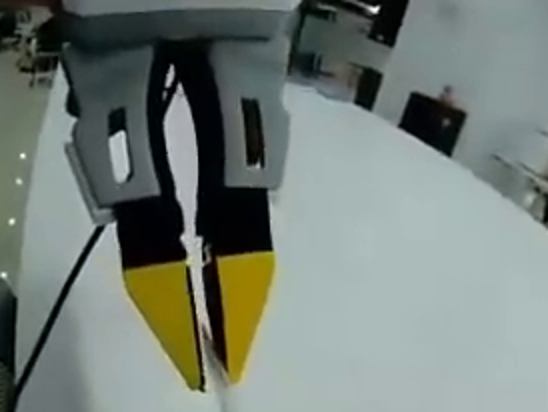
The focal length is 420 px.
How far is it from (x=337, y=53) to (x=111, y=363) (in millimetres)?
5484

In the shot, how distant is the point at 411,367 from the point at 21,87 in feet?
14.618

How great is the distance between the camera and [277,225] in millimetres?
494

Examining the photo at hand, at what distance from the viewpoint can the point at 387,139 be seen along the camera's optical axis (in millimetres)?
1265

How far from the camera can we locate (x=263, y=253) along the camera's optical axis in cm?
14.5

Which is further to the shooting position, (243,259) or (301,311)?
(301,311)

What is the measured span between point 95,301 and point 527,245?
85.9 centimetres

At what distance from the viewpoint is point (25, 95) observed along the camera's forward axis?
342.9 cm

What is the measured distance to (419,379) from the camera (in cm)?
31.8

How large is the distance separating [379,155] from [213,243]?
92.5 centimetres

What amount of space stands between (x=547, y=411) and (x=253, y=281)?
0.377 m

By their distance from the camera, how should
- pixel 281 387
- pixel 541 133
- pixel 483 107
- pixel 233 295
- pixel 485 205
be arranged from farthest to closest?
pixel 483 107 → pixel 541 133 → pixel 485 205 → pixel 281 387 → pixel 233 295

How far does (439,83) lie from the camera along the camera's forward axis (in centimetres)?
263.8

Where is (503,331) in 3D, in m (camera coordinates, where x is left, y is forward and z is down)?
(-0.277, 0.438, 0.133)

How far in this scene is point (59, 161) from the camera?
1.664 feet

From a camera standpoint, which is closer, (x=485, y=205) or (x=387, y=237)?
(x=387, y=237)

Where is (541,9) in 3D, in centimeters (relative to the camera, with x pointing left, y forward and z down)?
(-174.7, 221.1, -144.8)

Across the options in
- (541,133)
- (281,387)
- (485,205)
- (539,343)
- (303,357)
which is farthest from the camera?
(541,133)

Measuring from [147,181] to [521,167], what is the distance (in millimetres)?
2628

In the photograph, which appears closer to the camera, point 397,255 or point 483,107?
point 397,255

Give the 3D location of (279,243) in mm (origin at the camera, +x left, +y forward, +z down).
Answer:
(-5, 454, 40)

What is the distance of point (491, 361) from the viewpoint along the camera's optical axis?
374mm

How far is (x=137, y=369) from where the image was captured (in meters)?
0.248
